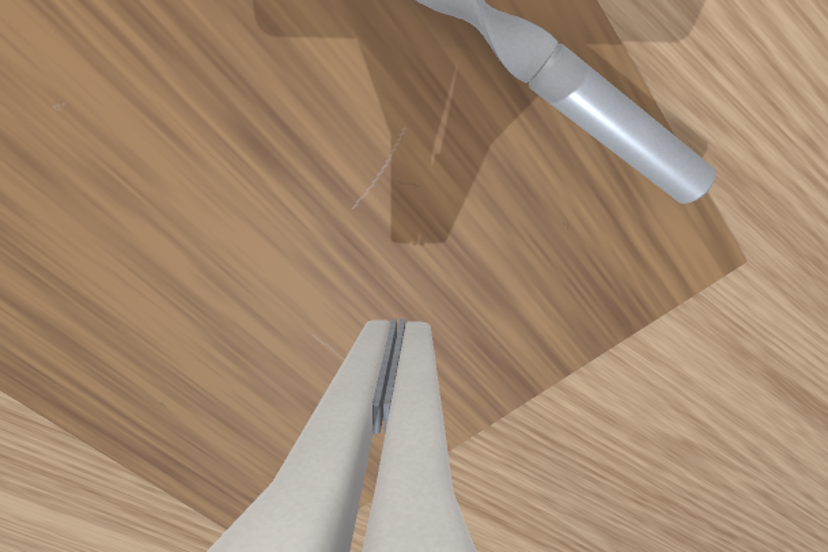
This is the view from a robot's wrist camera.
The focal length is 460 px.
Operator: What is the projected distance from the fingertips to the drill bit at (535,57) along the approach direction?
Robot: 0.8 in
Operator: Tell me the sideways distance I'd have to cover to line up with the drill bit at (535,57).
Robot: Right: 1.3 in
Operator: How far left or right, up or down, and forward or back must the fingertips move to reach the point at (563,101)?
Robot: Right: 1.6 in, up: 2.2 in, forward: 0.7 in
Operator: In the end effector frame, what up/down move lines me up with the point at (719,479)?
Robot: Down: 3.7 in
